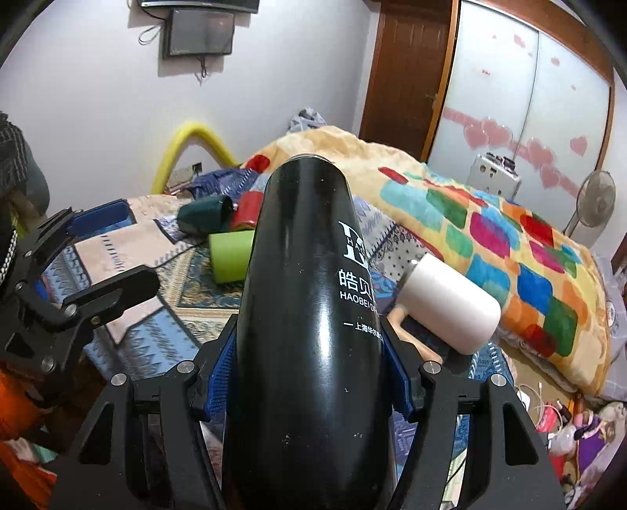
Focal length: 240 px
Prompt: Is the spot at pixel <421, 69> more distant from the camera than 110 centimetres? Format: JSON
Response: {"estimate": true}

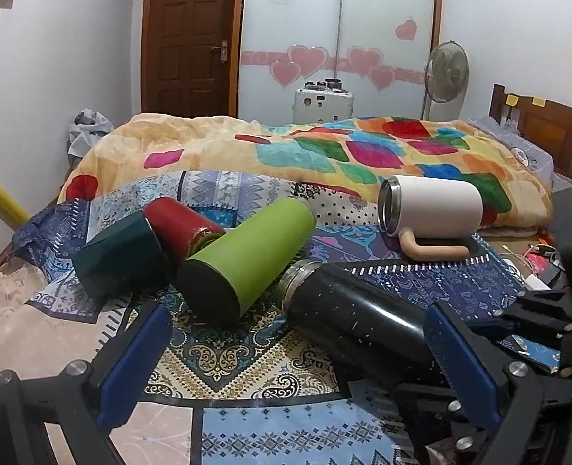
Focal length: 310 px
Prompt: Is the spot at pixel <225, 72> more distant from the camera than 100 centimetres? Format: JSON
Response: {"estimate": true}

